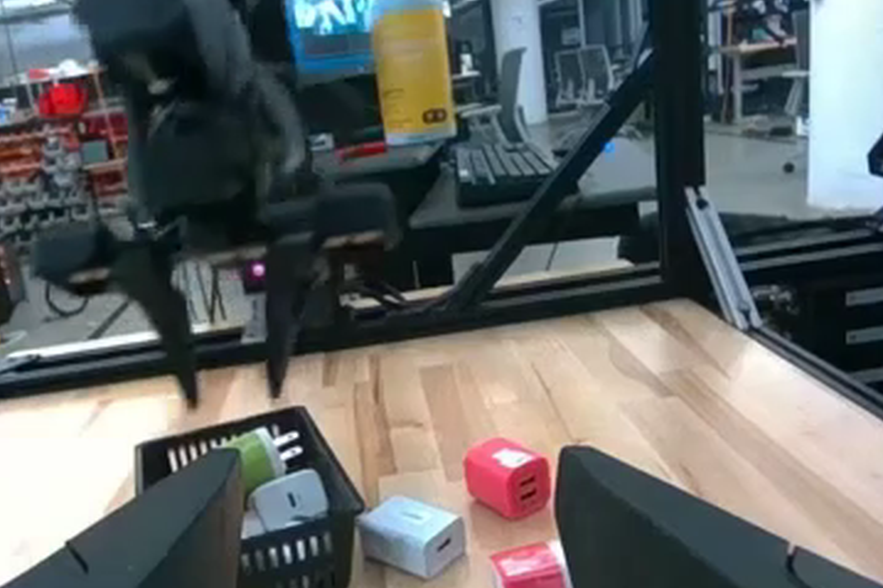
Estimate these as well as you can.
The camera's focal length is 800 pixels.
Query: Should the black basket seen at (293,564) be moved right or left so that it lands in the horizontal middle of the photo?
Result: Right.
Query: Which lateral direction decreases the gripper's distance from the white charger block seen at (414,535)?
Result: Right.
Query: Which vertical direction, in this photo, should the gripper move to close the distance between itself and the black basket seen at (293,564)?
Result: Down.
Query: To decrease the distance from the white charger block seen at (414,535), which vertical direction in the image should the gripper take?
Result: Down.
